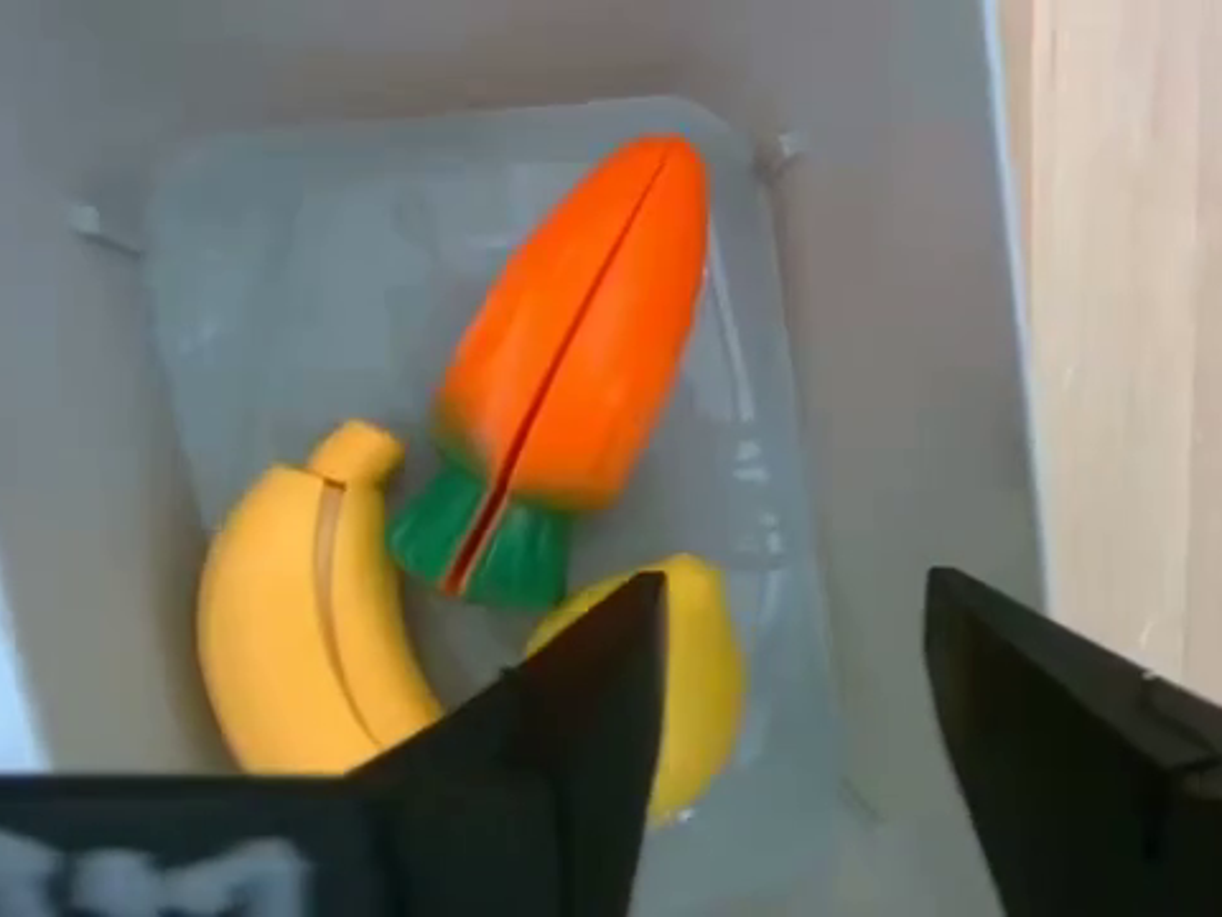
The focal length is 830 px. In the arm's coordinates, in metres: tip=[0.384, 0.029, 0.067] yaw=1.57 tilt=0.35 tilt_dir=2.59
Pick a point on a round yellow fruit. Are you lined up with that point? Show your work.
Round yellow fruit: pixel (698, 676)
Spot straight below the gripper: (706, 528)
Offset right in the image ≈ -0.007 m
Offset up in the image ≈ -0.019 m
Image right, in the arm's axes = (cos(yaw), sin(yaw)) = (cos(1.57), sin(1.57)) = (0.001, 1.000)
Image up, in the arm's axes = (-sin(yaw), cos(yaw)) = (-1.000, 0.001)
Move = offset right · image right + offset up · image up = -0.007 · (0.001, 1.000) + (-0.019) · (-1.000, 0.001) = (0.019, -0.007) m
New position = tip + move = (0.384, 0.029) + (0.019, -0.007) = (0.403, 0.022) m
Distance to move = √(0.019² + (-0.007)²) = 0.02025 m
Lined up (within 0.02 m)? 0.02025 ≥ 0.02, so no
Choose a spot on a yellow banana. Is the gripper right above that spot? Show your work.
Yellow banana: pixel (304, 635)
Spot straight below the gripper: (706, 528)
Offset right in the image ≈ -0.069 m
Offset up in the image ≈ -0.010 m
Image right, in the arm's axes = (cos(yaw), sin(yaw)) = (cos(1.57), sin(1.57)) = (0.001, 1.000)
Image up, in the arm's axes = (-sin(yaw), cos(yaw)) = (-1.000, 0.001)
Move = offset right · image right + offset up · image up = -0.069 · (0.001, 1.000) + (-0.010) · (-1.000, 0.001) = (0.010, -0.069) m
New position = tip + move = (0.384, 0.029) + (0.010, -0.069) = (0.394, -0.040) m
Distance to move = √(0.010² + (-0.069)²) = 0.070 m
Lined up (within 0.02 m)? 0.070 ≥ 0.02, so no
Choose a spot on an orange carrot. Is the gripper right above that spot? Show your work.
Orange carrot: pixel (574, 332)
Spot straight below the gripper: (706, 528)
Offset right in the image ≈ -0.028 m
Offset up in the image ≈ 0.037 m
Image right, in the arm's axes = (cos(yaw), sin(yaw)) = (cos(1.57), sin(1.57)) = (0.001, 1.000)
Image up, in the arm's axes = (-sin(yaw), cos(yaw)) = (-1.000, 0.001)
Move = offset right · image right + offset up · image up = -0.028 · (0.001, 1.000) + 0.037 · (-1.000, 0.001) = (-0.037, -0.028) m
New position = tip + move = (0.384, 0.029) + (-0.037, -0.028) = (0.347, 0.001) m
Distance to move = √((-0.037)² + (-0.028)²) = 0.046 m
Lined up (within 0.02 m)? 0.046 ≥ 0.02, so no
